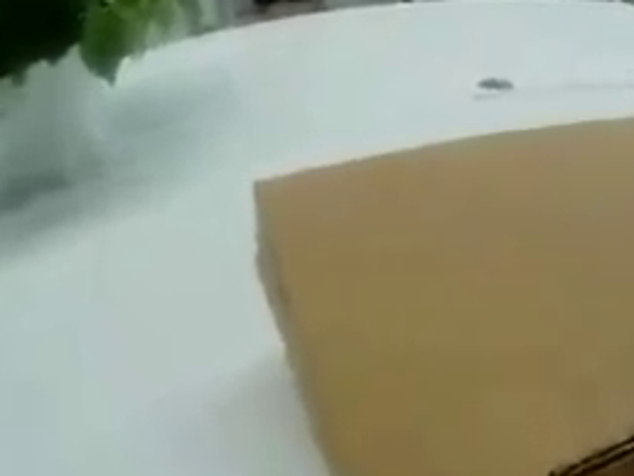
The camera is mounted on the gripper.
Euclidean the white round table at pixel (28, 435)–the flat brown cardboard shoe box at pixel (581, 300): 27.2 cm
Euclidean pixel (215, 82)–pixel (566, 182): 58.7 cm
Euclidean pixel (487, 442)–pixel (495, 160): 11.9 cm
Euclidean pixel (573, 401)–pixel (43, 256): 40.1 cm
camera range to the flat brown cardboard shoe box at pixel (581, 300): 12.1 cm
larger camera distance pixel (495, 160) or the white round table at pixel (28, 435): the white round table at pixel (28, 435)
